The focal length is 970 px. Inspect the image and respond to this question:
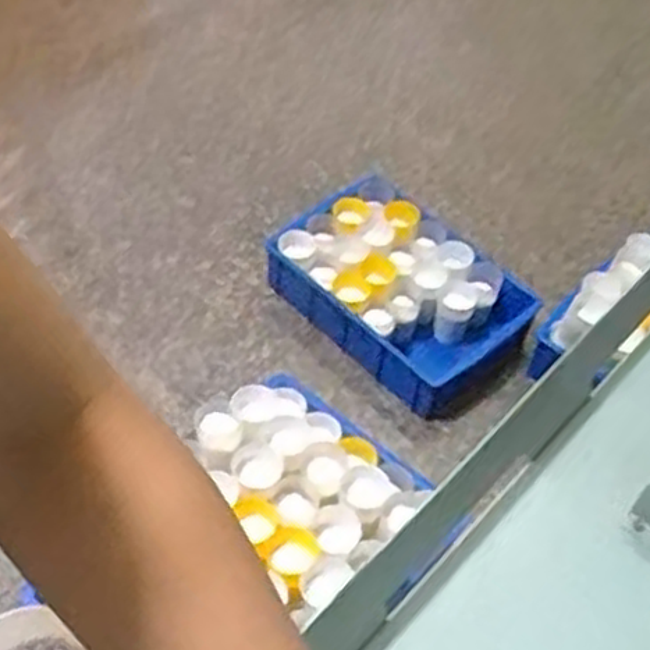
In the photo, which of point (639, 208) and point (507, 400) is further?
point (639, 208)

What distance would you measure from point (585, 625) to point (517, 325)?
0.808 m

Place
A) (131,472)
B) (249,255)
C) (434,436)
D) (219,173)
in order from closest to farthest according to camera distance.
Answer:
(131,472), (434,436), (249,255), (219,173)

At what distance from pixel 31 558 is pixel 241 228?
1370mm

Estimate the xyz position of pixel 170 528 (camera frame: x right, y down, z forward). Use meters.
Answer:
(-0.048, 0.064, 0.302)

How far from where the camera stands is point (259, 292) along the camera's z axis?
5.238 ft

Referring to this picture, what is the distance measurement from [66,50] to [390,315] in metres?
0.883

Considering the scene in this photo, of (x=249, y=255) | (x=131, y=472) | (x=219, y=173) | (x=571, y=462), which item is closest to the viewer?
(x=131, y=472)

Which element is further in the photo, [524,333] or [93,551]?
[524,333]

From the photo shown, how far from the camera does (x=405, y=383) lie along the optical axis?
1.478 metres

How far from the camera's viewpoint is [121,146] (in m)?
1.800

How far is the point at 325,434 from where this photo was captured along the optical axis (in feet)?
3.994

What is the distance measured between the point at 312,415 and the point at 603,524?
1.713 ft

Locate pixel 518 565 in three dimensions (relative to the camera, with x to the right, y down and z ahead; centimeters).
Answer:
(15.9, 19.8, 78.1)

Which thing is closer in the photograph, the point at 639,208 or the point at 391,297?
the point at 391,297

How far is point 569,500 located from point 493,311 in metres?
0.721

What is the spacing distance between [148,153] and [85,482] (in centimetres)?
155.0

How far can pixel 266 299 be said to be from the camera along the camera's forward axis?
159.0cm

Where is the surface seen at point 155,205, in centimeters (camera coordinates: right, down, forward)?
(-29.5, -20.7, 171.2)

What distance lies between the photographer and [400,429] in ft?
4.776

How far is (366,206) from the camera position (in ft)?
5.244

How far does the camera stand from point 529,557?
2.563 feet

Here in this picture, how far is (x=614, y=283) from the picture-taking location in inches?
56.37
